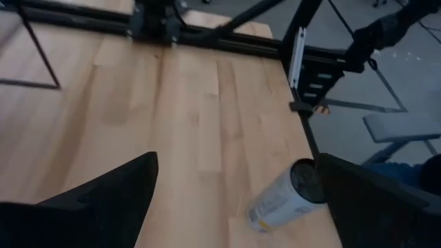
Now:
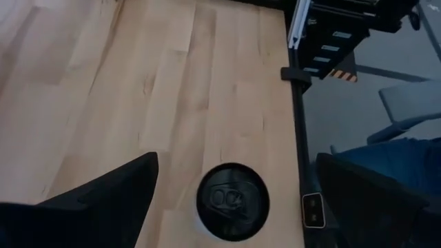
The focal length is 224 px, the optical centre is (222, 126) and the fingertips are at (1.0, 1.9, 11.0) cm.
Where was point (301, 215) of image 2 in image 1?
[331, 215]
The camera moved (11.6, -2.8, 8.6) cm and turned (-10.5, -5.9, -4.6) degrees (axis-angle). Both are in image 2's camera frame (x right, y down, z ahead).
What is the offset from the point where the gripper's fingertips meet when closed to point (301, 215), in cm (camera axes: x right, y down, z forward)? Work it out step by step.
In image 1: (331, 215)
Lens distortion: small
Without the rotation = (331, 215) rotated by (10.5, 5.9, 4.6) degrees = (348, 183)
Shift in x = 348 - 301 = 47 px
Pixels from centre = 348 - 222 = 126 px
Depth = (focal length × move right - pixels from centre × move ahead) / shift = (224 × 11.6 - 126 × 8.6) / 47 = (2598.4 - 1083.6) / 47 = 1514.8 / 47 = 32.2 cm
Right of the camera ≈ 11.6 cm
Down from the camera ≈ 13.0 cm
Offset = (right, down, depth) - fingertips = (11.6, 13.0, 32.2) - (1.0, 1.9, 11.0) = (10.6, 11.1, 21.2) cm
Between the fingers? no
